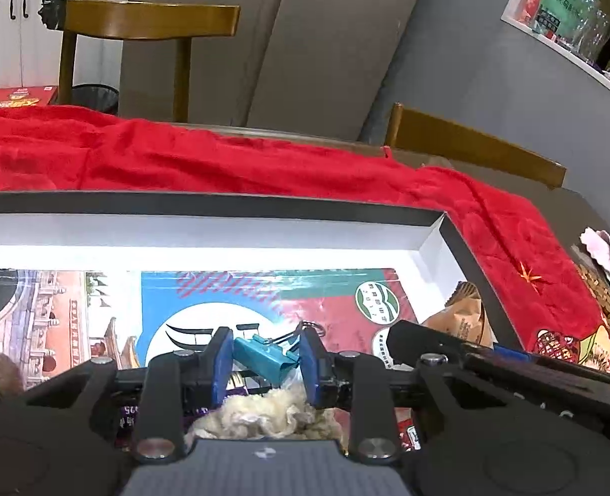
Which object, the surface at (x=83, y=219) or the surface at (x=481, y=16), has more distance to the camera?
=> surface at (x=481, y=16)
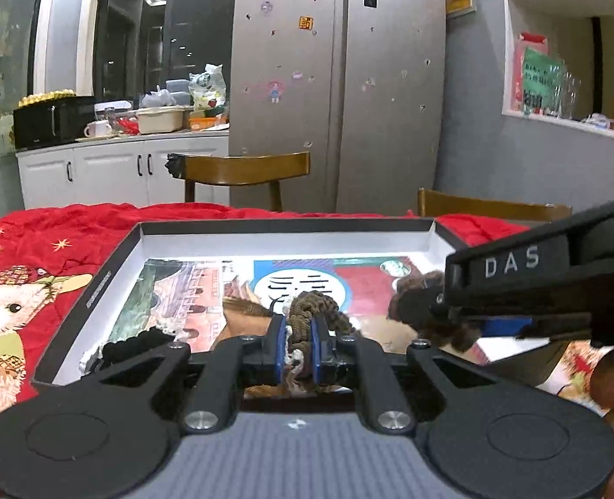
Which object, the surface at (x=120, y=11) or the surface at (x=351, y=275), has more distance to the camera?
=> surface at (x=120, y=11)
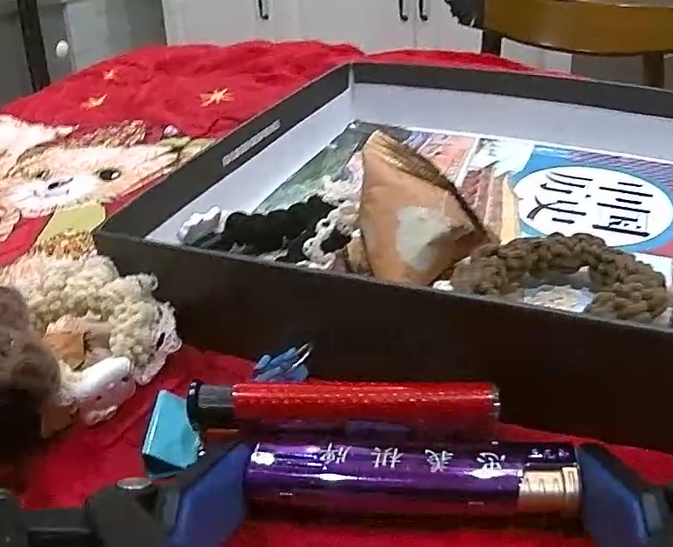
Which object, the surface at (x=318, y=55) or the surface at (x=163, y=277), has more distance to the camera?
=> surface at (x=318, y=55)
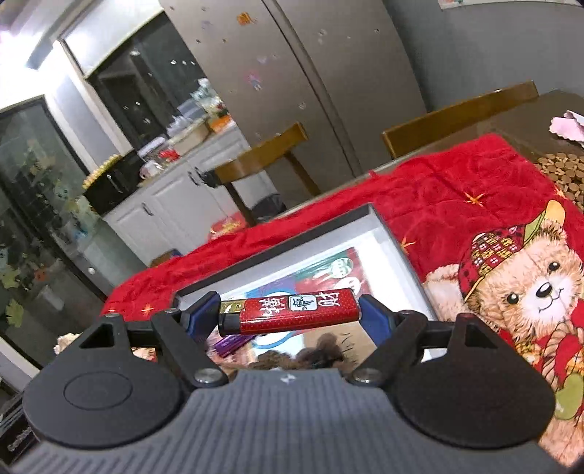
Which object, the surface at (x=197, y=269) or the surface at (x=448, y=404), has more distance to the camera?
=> surface at (x=197, y=269)
